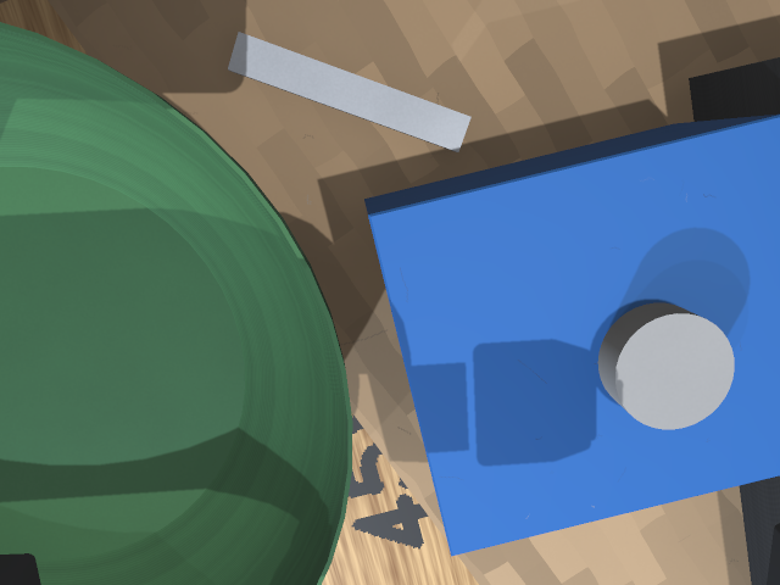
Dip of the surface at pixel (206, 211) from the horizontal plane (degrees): 44 deg
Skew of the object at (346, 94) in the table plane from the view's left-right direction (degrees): 19 deg
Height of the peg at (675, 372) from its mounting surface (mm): 10 mm
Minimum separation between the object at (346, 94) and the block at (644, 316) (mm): 7 mm
